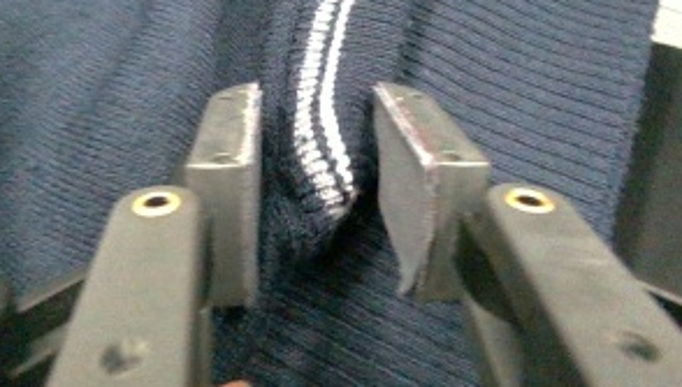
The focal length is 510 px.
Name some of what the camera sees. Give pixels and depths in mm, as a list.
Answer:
- fabric (321, 56): 117 mm

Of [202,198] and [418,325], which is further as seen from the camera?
[418,325]

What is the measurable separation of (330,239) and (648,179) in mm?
214

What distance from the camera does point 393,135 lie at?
96mm

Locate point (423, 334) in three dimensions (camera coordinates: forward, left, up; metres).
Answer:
(0.115, -0.018, -0.031)

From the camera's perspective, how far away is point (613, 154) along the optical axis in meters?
0.130

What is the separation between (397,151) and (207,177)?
0.036 metres

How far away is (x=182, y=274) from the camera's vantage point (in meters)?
0.060

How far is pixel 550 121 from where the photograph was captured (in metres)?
0.132

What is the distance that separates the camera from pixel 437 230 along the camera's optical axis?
0.084 m

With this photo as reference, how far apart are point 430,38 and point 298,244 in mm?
67

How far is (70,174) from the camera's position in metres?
0.131

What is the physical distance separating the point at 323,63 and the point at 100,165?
0.063m

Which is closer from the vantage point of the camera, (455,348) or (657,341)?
(657,341)

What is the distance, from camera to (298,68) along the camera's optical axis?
11.6 centimetres

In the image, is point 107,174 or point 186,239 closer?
point 186,239

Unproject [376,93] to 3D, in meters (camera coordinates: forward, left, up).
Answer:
(0.110, -0.008, 0.022)

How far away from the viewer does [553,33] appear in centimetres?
13.9
